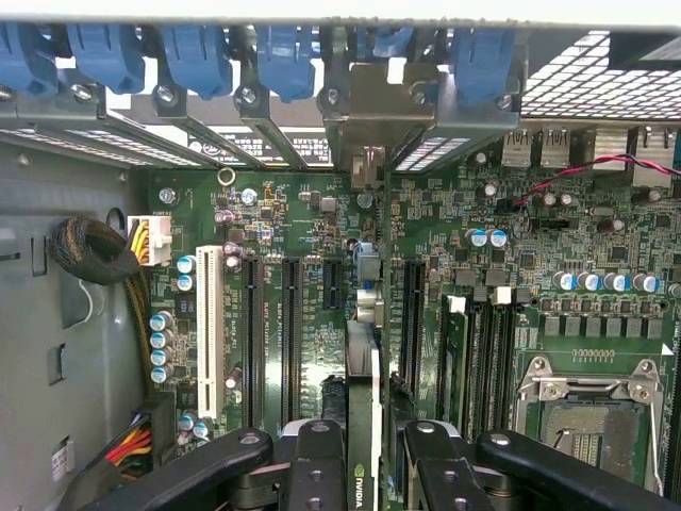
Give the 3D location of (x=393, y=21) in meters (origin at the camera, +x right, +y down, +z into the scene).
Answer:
(0.008, -0.035, 0.062)

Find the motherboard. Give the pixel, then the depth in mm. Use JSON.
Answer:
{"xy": [286, 224], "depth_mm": 213}

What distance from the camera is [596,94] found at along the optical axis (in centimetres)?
13.9

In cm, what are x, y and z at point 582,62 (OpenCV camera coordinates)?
(6.6, -5.3, 11.2)

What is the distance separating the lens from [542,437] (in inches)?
8.61

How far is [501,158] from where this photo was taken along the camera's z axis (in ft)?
0.636

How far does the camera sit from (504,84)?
0.091 m

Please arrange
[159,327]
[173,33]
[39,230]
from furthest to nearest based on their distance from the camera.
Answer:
1. [159,327]
2. [39,230]
3. [173,33]

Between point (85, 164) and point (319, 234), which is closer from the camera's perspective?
point (85, 164)

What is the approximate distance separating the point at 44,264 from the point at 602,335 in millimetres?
253

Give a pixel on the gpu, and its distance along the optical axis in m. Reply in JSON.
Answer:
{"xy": [362, 416], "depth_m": 0.128}

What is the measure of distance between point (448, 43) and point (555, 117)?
102 millimetres

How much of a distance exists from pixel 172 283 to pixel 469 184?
0.159 meters

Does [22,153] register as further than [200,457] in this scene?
Yes

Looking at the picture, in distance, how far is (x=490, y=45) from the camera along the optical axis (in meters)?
0.084

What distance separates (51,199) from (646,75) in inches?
7.92

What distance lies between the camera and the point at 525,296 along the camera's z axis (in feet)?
0.646

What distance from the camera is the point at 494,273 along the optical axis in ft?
0.692

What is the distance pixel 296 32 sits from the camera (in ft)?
0.281

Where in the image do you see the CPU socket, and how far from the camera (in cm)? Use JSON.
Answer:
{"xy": [580, 410], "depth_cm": 21.7}
